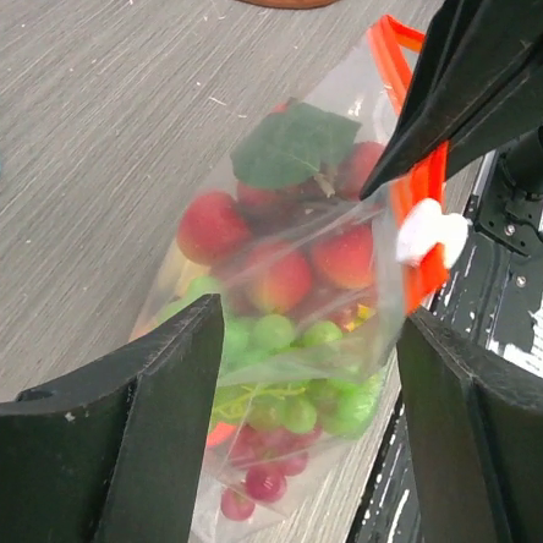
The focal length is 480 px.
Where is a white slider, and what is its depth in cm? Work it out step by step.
Location: (427, 228)
Endpoints: (403, 222), (457, 255)
Size in pixels = √((457 - 403)² + (255 - 222)²) = 63 px
Actual size ≈ 1.4 cm
Depth = focal length · actual size / size in pixels = 480 · 1.4 / 63 = 10.7 cm
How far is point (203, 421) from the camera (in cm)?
12.3
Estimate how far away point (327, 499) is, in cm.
34.4
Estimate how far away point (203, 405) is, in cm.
12.3
